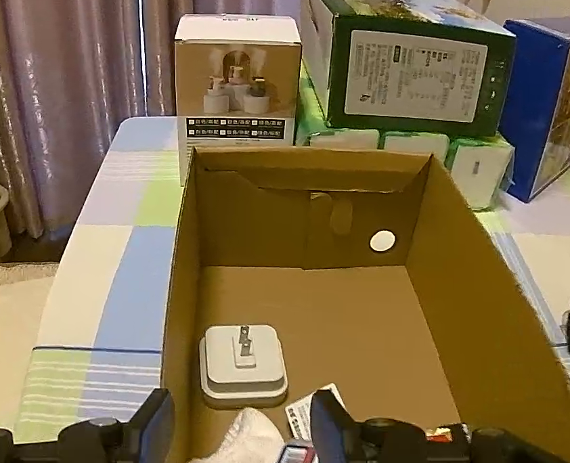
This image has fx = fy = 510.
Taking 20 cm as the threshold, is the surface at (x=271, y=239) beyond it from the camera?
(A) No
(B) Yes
B
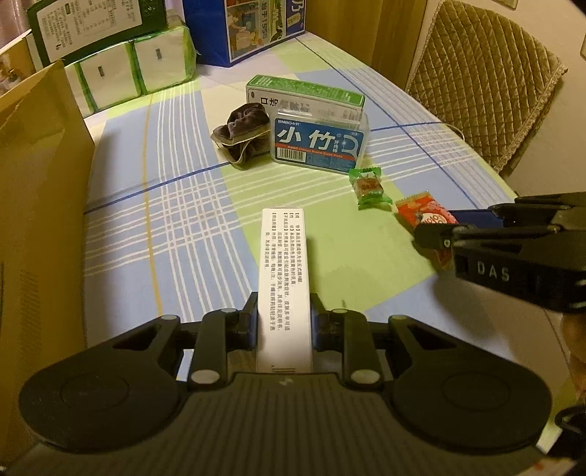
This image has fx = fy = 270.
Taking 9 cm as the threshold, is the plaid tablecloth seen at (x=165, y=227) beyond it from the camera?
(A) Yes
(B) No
A
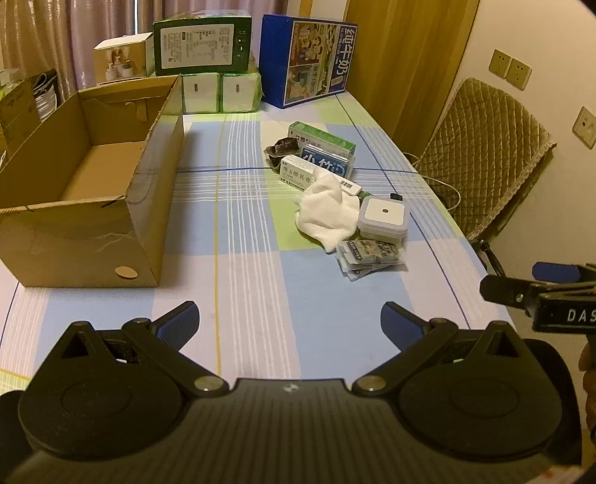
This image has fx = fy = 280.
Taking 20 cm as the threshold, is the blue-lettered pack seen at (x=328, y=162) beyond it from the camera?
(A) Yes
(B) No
A
